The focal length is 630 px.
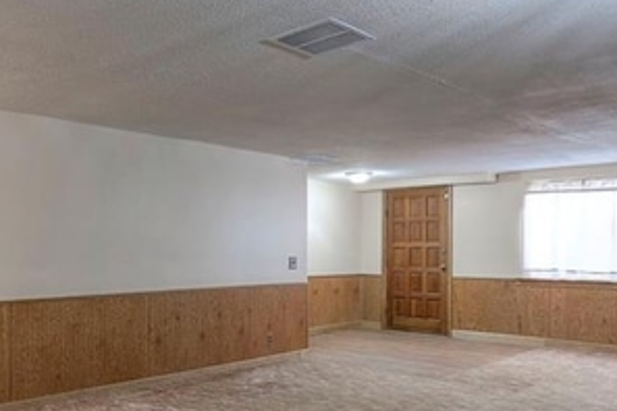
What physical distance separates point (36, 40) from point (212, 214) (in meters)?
3.48

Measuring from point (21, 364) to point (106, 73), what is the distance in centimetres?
244

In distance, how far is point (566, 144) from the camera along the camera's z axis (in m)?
6.69

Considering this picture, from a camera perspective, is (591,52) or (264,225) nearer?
(591,52)

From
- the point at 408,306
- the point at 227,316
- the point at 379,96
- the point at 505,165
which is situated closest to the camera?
the point at 379,96

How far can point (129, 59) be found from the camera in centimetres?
343

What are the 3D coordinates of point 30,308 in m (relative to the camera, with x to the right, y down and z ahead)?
(-2.21, 0.82, 4.67)

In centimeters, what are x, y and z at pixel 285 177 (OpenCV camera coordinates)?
(-30, -31, 734)

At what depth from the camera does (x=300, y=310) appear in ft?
24.6

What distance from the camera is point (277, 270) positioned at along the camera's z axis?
7174 mm

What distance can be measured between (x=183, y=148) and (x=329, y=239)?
13.4 ft

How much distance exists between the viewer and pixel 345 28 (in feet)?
9.98

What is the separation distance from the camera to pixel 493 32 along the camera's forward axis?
3194 millimetres

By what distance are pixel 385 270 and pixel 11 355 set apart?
21.6 ft

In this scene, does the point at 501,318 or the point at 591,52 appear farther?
the point at 501,318

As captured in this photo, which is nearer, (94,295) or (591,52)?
(591,52)

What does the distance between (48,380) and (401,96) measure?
3.47 meters

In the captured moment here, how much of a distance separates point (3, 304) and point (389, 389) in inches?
133

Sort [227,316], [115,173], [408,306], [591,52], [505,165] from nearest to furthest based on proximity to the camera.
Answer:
1. [591,52]
2. [115,173]
3. [227,316]
4. [505,165]
5. [408,306]

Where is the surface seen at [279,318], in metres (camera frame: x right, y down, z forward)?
(-0.36, 1.31, 7.19)

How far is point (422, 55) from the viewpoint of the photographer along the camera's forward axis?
352 cm

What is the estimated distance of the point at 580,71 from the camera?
3967mm

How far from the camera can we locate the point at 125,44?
319 cm
